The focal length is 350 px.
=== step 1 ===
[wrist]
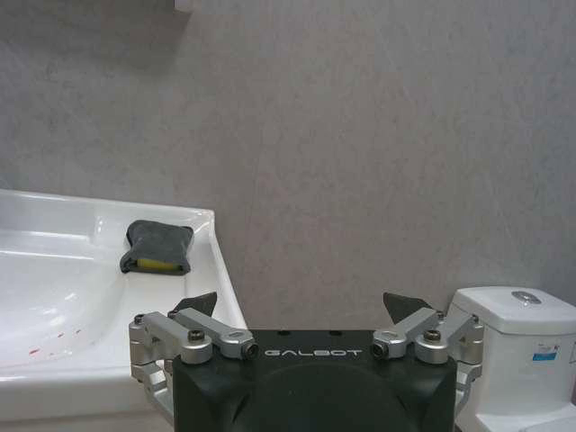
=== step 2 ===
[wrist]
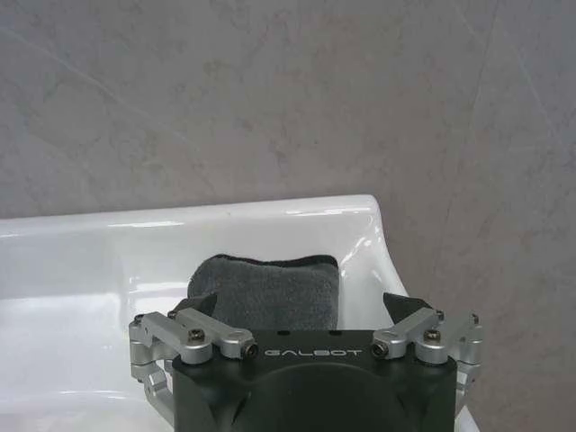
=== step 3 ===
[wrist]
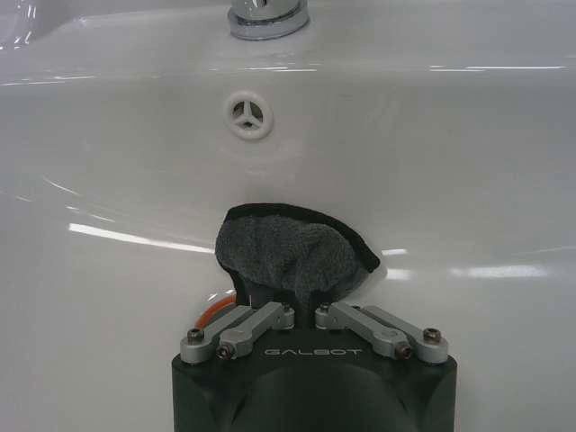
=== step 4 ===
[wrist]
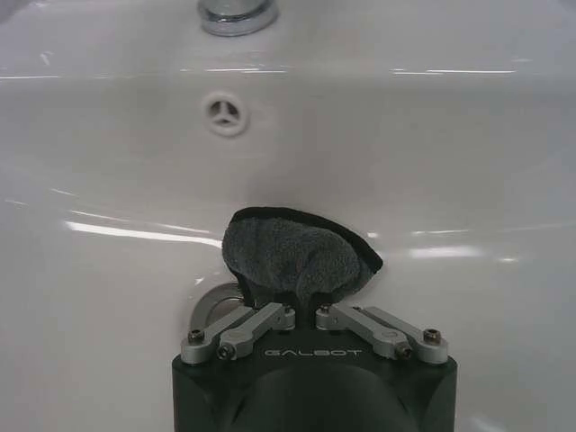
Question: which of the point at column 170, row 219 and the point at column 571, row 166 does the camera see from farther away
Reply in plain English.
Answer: The point at column 170, row 219 sits farther back.

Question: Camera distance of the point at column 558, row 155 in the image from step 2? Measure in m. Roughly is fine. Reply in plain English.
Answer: It's about 0.31m away.

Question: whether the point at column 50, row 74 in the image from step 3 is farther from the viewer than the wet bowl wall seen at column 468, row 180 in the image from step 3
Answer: Yes

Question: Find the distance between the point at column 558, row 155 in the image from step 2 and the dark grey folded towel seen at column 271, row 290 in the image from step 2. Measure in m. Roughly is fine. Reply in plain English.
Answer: That's roughly 0.28m.

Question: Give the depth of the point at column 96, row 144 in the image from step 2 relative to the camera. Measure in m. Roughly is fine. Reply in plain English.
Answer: 0.27m or so.

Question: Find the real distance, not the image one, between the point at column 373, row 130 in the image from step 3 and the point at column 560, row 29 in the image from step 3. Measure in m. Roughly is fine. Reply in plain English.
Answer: Somewhere around 0.09m.

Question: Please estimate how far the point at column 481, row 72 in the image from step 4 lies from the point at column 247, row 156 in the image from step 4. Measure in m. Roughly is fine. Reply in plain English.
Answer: My estimate is 0.14m.

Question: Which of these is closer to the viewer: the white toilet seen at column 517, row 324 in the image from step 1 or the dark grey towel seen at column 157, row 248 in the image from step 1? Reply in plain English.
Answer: That would be the dark grey towel.

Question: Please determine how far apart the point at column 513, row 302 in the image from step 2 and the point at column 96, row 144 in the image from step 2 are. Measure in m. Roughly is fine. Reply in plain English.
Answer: Roughly 0.46m.

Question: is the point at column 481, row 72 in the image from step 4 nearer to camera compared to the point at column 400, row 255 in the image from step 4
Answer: Yes

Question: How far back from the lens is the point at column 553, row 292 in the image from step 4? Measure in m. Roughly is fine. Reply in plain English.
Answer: 0.20m or so.

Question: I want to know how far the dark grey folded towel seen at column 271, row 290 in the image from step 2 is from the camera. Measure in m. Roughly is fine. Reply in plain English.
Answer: Depth: 0.24m.

